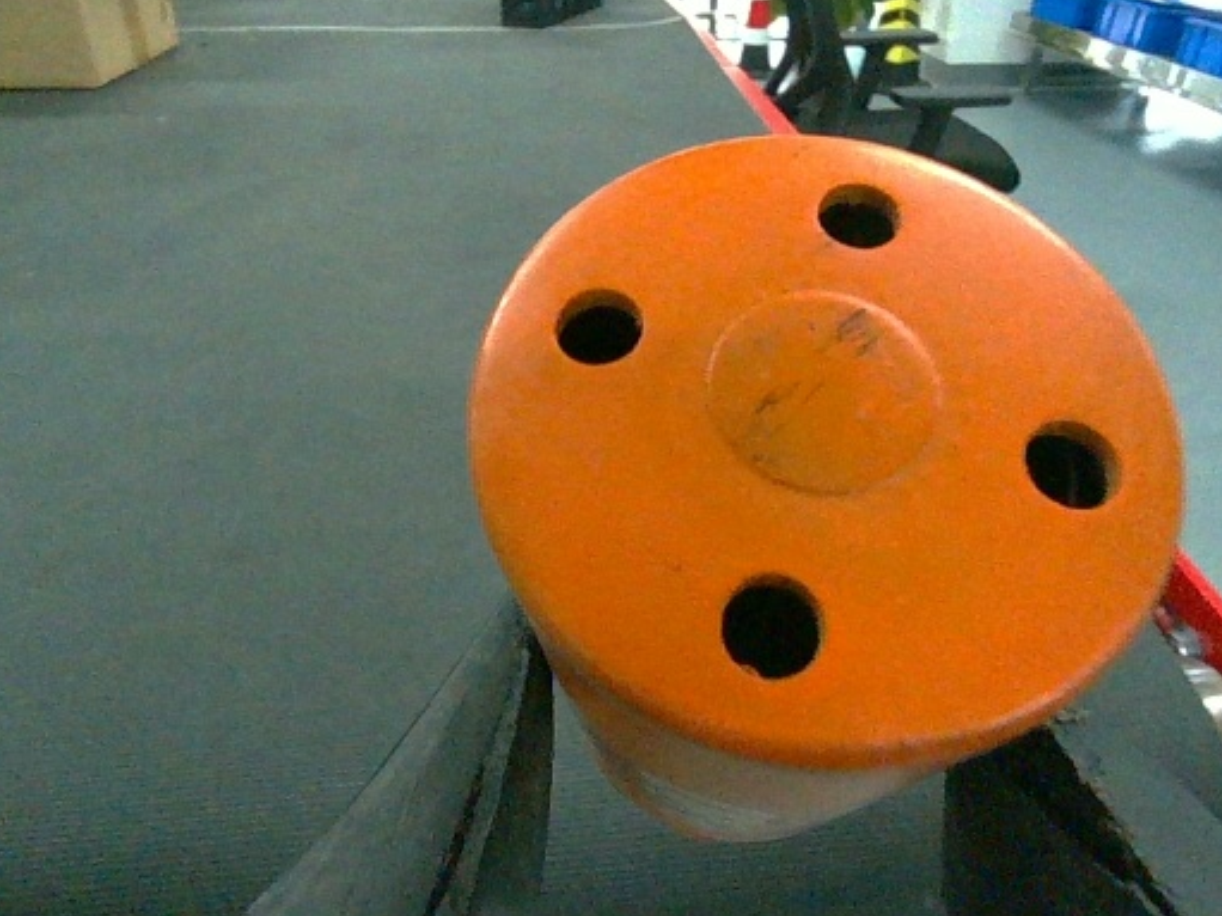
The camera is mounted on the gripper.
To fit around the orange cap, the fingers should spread 4.7 cm.
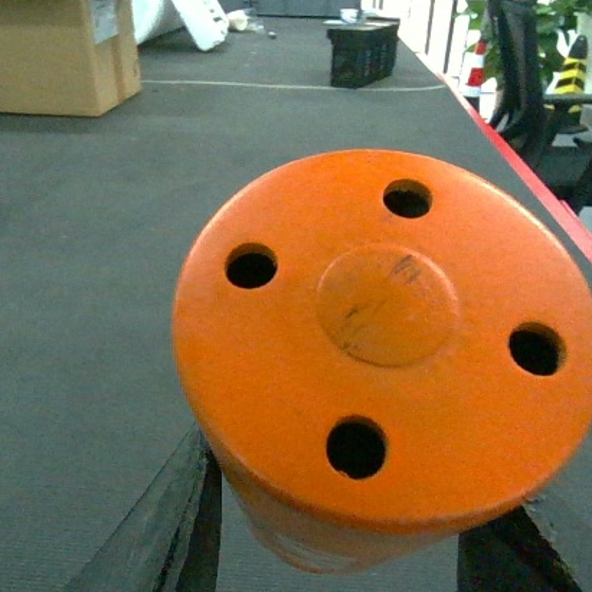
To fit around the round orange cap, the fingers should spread 4.7 cm.
